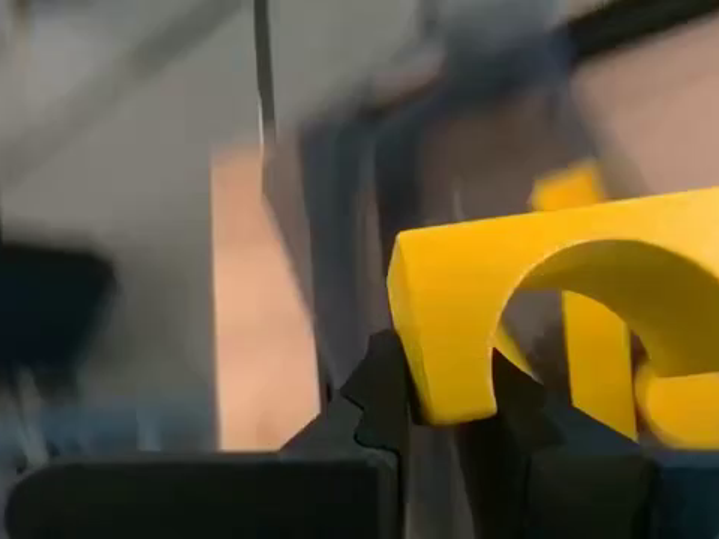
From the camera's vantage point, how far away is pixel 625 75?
24.1cm

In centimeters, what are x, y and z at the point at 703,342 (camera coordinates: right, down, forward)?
(6.7, 1.4, 9.0)

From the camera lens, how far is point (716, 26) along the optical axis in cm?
22.1

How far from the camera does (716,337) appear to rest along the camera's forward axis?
0.281 feet

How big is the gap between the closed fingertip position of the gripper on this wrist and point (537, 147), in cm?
19.4

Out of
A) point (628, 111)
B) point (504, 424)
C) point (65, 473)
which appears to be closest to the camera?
point (65, 473)

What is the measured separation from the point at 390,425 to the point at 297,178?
27.4 centimetres

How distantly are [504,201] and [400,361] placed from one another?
20.1cm

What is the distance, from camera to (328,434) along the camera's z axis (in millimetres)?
63

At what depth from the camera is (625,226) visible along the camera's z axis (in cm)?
7.8

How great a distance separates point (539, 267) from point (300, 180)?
0.825ft

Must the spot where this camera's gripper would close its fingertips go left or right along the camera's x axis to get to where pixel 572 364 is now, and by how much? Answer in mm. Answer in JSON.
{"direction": "right", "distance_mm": 74}

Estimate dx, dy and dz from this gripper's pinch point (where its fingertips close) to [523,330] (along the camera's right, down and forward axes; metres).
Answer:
(0.068, 0.010, 0.133)

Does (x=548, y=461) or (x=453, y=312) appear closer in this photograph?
(x=548, y=461)

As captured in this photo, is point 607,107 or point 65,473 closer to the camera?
point 65,473

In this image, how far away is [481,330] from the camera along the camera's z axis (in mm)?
74

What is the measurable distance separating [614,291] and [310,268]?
0.760 feet

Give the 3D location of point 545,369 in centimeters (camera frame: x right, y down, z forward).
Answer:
(9.1, 4.9, 23.2)

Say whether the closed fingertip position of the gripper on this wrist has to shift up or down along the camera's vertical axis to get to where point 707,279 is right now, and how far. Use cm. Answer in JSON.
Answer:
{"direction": "up", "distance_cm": 1.9}

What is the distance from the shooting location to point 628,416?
18.0cm

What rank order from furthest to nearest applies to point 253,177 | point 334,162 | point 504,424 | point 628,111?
point 253,177 > point 334,162 > point 628,111 > point 504,424

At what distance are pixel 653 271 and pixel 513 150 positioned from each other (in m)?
0.198

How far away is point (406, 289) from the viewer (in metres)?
0.079

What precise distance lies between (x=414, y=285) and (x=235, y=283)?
0.332 m

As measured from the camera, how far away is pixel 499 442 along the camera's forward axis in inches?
2.50

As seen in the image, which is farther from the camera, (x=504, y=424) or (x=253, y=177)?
(x=253, y=177)

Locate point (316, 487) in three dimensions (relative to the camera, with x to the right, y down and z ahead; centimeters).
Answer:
(-0.3, 1.6, 3.5)
